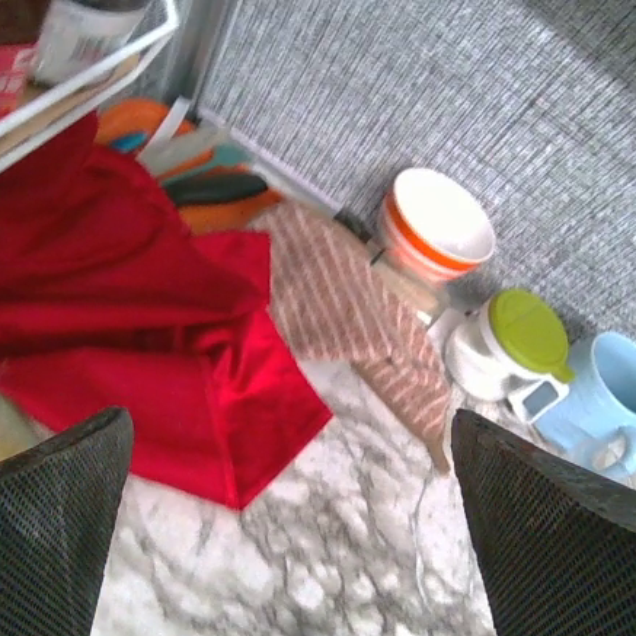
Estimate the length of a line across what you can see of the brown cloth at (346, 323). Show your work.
Actual size ≈ 24.7 cm
Edge pixels: (261, 216), (440, 440)
Size in pixels = √((440 - 261)² + (440 - 216)²) = 287 px
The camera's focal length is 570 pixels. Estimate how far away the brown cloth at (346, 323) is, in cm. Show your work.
Distance from the camera = focal length × actual size / size in pixels = 570 × 24.7 / 287 = 49.1 cm
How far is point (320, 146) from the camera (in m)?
0.60
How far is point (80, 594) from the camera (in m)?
0.12
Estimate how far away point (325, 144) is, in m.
0.60
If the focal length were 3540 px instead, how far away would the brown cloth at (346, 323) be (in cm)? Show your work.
Distance from the camera = focal length × actual size / size in pixels = 3540 × 24.7 / 287 = 304.7 cm
